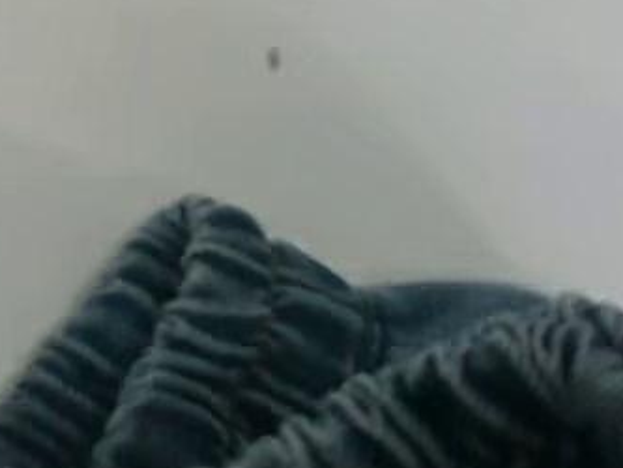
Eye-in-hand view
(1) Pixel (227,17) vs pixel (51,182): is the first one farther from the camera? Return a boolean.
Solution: True
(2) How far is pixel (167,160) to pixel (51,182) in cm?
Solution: Roughly 2.2 cm.
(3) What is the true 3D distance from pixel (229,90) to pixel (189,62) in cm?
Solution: Roughly 0.9 cm.
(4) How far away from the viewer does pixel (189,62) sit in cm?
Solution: Roughly 20.8 cm.
